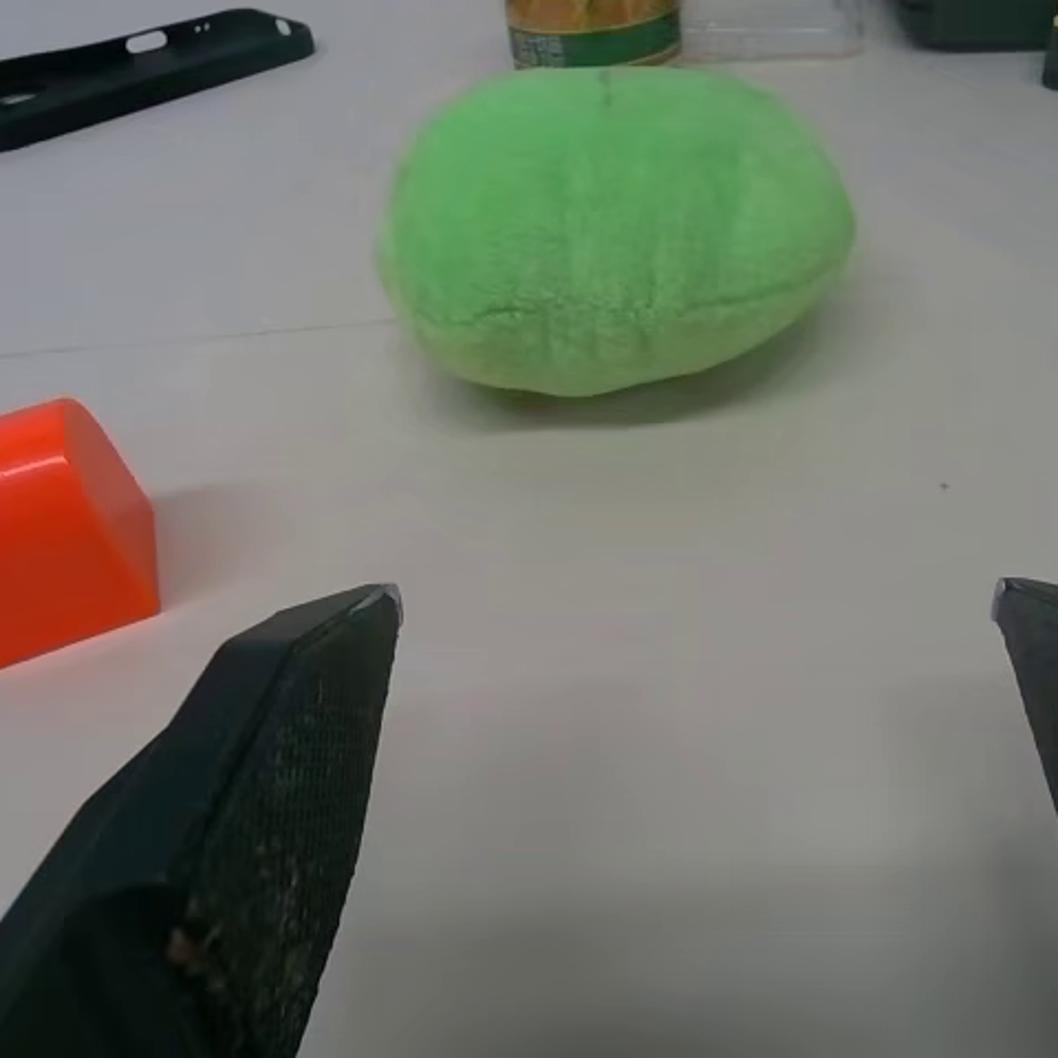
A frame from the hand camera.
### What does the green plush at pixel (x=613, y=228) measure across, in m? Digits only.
0.063

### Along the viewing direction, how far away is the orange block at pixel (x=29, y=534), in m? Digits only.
0.134

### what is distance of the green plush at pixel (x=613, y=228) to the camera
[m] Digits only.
0.151

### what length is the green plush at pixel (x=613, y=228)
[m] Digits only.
0.093

